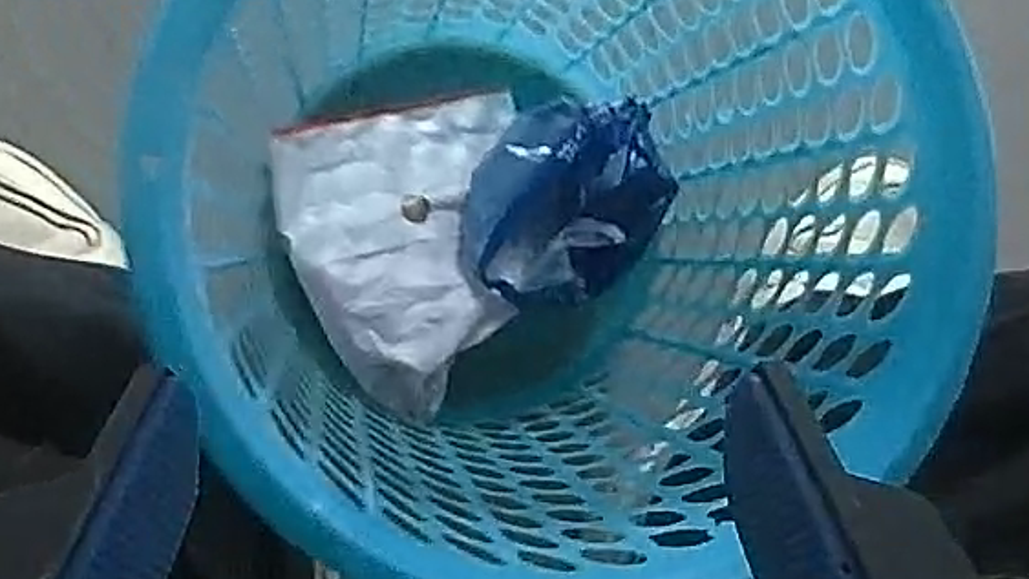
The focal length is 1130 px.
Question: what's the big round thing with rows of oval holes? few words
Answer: a light blue plastic basket

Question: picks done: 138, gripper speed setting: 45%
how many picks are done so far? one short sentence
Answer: 138 picks are done so far.

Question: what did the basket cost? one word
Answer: Unknown

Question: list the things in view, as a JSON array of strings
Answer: ["perforated basket", "white wrapper", "blue wrapper", "two gripper fingers"]

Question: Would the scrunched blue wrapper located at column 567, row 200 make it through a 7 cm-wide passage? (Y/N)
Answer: N.

